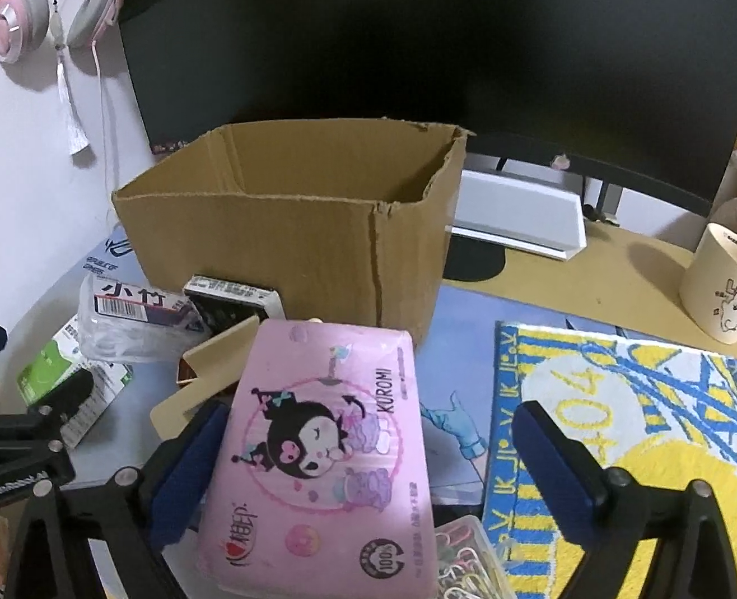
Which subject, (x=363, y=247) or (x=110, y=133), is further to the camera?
(x=110, y=133)

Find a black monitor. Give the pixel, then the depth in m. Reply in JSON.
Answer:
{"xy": [429, 33], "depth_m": 0.196}

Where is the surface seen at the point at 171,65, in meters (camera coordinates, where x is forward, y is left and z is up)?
(0.253, 0.203, 0.242)

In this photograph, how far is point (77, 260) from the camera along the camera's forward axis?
0.360m

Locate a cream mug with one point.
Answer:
(726, 285)

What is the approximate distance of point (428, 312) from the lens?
0.205 m

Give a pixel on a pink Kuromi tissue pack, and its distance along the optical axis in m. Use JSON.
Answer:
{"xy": [326, 454], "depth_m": 0.096}

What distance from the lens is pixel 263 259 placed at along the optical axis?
0.177m

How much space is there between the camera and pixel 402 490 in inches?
3.48

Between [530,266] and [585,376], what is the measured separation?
12.5cm

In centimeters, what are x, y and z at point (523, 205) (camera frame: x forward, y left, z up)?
(27.4, -13.5, 8.2)

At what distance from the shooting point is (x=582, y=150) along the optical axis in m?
0.219

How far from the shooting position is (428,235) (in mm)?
155

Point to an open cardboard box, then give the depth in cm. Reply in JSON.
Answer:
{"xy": [294, 229], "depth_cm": 15.6}

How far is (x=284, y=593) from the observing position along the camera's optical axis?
0.062 metres

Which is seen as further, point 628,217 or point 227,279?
point 628,217

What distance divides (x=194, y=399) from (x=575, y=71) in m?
0.320

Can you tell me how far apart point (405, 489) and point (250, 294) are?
0.451 ft

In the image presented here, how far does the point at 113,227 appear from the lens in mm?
413

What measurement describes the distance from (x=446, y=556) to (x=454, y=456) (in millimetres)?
61

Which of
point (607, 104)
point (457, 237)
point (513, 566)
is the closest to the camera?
point (513, 566)
